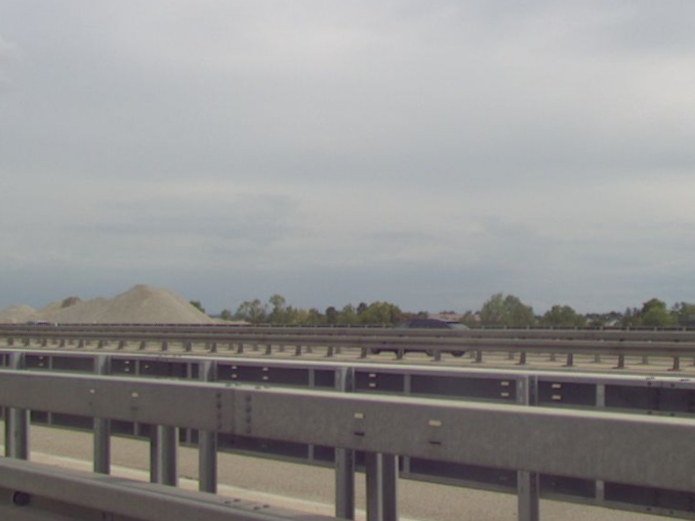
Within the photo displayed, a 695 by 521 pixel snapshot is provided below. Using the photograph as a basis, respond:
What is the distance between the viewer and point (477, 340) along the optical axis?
81.6ft

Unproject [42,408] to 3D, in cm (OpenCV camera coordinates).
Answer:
(-522, 248, 1670)

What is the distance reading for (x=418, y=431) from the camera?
12624 millimetres

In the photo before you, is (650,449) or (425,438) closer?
(650,449)

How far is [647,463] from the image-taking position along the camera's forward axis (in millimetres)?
9856

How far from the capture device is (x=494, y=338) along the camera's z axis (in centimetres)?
2453

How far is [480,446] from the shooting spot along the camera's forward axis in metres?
11.0

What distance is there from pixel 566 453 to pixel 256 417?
18.7 feet

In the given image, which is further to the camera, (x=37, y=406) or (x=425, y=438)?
(x=37, y=406)

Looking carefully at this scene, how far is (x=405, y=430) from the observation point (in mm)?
12531

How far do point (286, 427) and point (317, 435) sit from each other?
44.0 inches

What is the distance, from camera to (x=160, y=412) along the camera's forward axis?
51.6 feet

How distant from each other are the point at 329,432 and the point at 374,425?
0.81 meters

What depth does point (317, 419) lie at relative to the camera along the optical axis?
14195 mm

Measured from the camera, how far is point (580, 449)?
10.7 m

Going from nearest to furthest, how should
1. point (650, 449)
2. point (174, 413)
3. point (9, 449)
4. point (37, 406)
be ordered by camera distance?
point (650, 449)
point (9, 449)
point (174, 413)
point (37, 406)

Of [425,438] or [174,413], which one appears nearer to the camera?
[425,438]

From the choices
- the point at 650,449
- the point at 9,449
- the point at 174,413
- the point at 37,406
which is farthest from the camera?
the point at 37,406

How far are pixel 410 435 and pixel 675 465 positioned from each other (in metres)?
3.55

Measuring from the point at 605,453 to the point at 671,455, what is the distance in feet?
2.22

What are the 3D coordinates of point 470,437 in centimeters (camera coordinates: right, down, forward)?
(151, 212, 1184)

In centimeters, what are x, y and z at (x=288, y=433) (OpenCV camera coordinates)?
(-76, 220, 1259)

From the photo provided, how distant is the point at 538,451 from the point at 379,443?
1972mm
